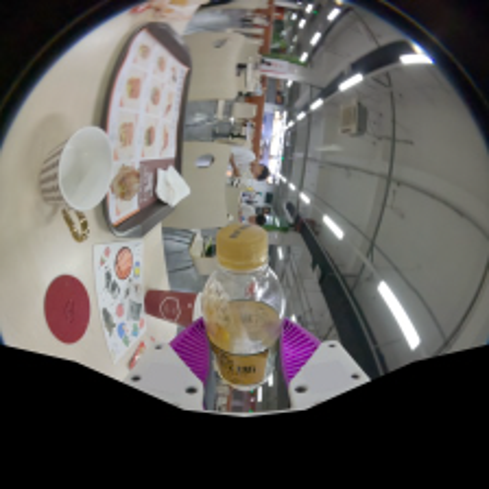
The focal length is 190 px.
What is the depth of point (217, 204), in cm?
70.8
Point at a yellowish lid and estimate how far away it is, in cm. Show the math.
Pixel: (239, 247)
Edge pixels: (217, 246), (267, 246)
Apparent size = 267 - 217 = 50 px
Real size ≈ 2.4 cm
Depth = focal length × real size / apparent size = 190 × 2.4 / 50 = 9.1 cm
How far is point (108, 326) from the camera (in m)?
0.224
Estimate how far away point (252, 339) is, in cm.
9.6
